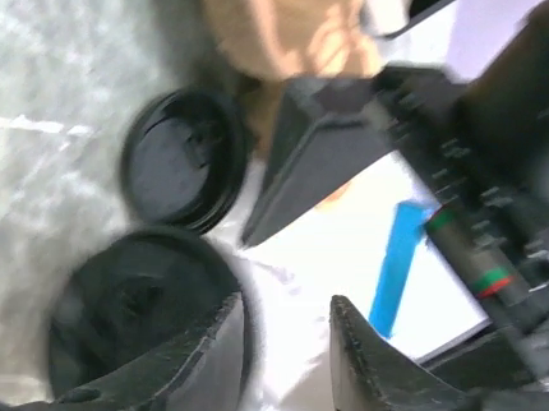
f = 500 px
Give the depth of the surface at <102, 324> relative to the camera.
0.271 m.
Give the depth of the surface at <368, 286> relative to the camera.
0.648 m.
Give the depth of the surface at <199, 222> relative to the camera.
0.327 m.
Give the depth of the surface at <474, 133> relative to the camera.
0.164 m.
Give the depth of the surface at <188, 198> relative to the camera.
0.323 m.
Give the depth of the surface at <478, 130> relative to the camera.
0.163 m.
